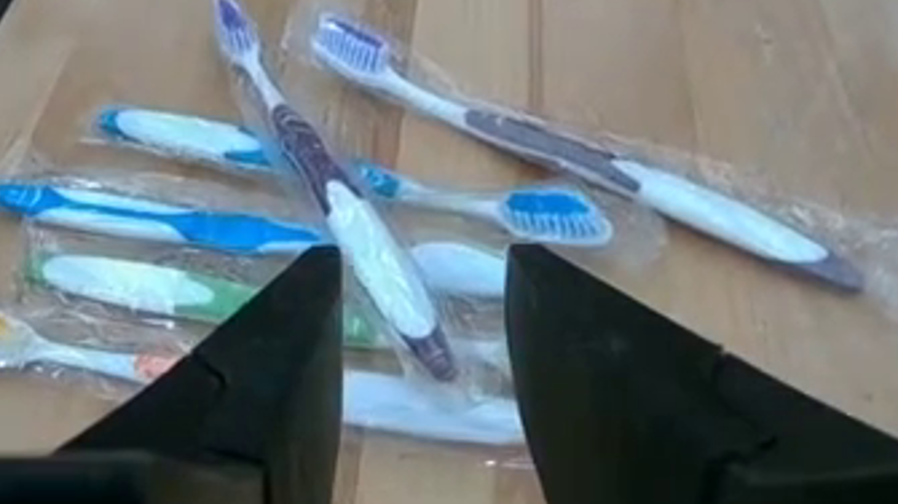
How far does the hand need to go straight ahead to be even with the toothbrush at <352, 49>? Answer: 0.201 metres.
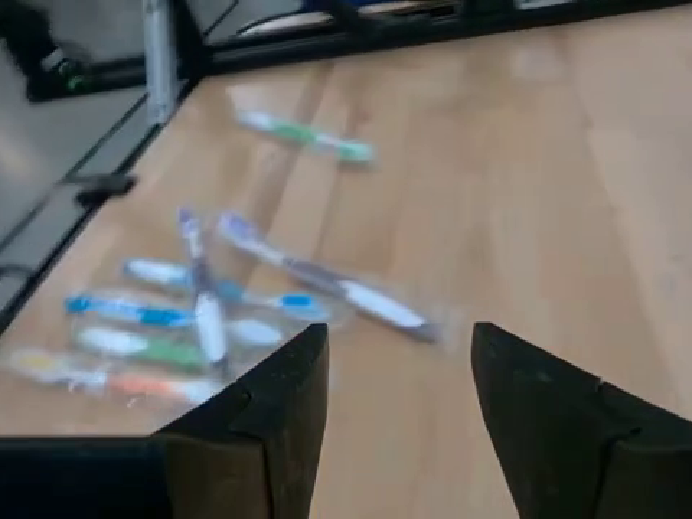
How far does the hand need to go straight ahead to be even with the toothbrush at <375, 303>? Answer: 0.150 metres.
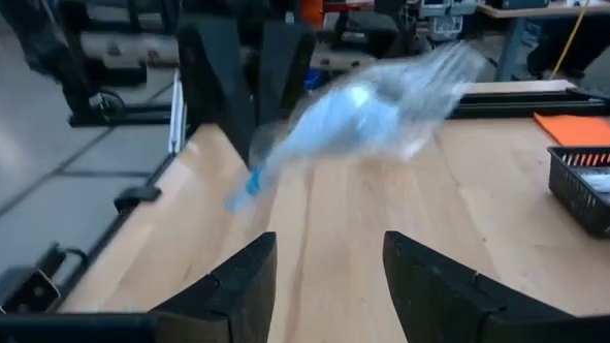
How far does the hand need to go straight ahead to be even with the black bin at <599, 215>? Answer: 0.201 metres.
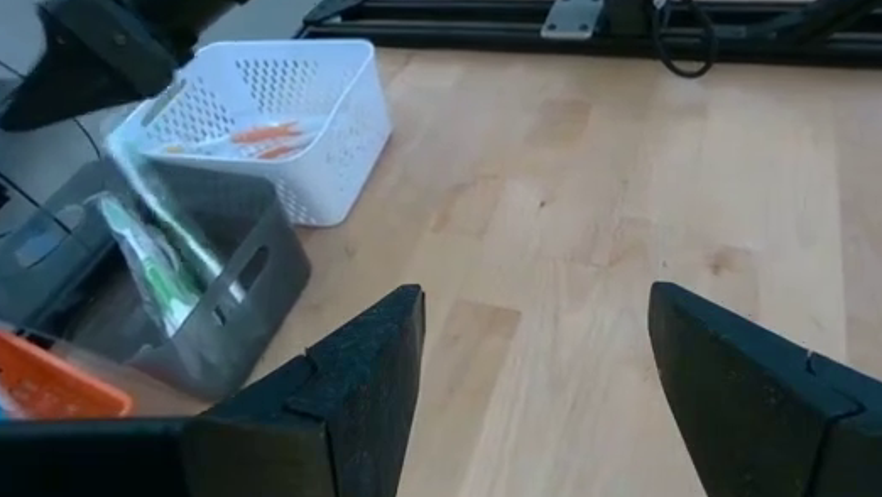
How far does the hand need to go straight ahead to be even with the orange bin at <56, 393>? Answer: 0.193 metres.
